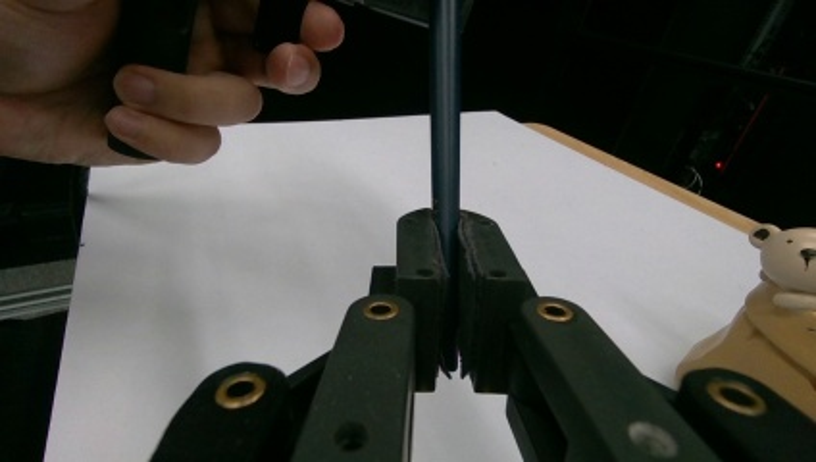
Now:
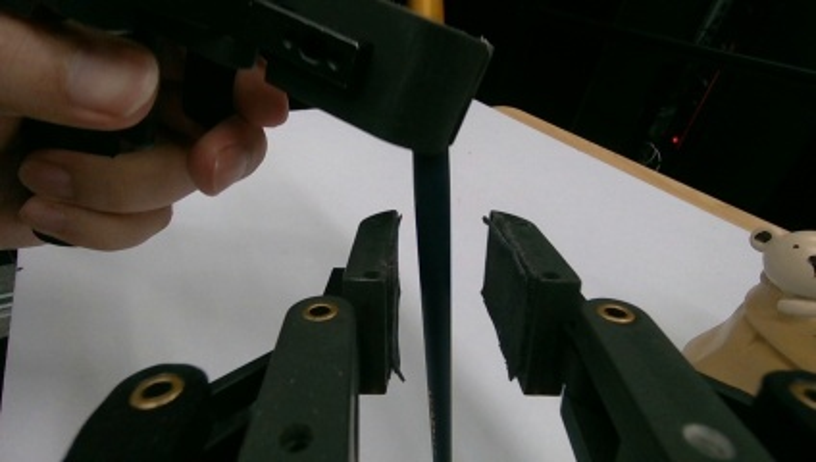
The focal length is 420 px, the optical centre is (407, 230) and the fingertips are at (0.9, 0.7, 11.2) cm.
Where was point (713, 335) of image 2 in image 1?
[718, 336]
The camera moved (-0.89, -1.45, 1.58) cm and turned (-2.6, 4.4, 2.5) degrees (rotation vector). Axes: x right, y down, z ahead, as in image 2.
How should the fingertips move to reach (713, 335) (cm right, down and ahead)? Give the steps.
Same point in image 1: (718, 336)
Lens distortion: small
Corrected for the turn = (718, 336) rotated by (2.6, -4.4, -2.5) degrees = (672, 299)
Shift in x = 672 − 713 = -41 px
Pixels from centre = 672 − 407 = 265 px
Depth = (focal length × move right − pixels from centre × move ahead) / shift = (420 × (-0.89) − 265 × 1.58) / (-41) = (-373.8 − 418.7) / (-41) = -792.5 / (-41) = 19.3 cm
Right of the camera ≈ 14.2 cm
Down from the camera ≈ 4.9 cm
Offset = (right, down, depth) − fingertips = (14.2, 4.9, 19.3) − (0.9, 0.7, 11.2) = (13.3, 4.2, 8.1) cm
Between the fingers? no
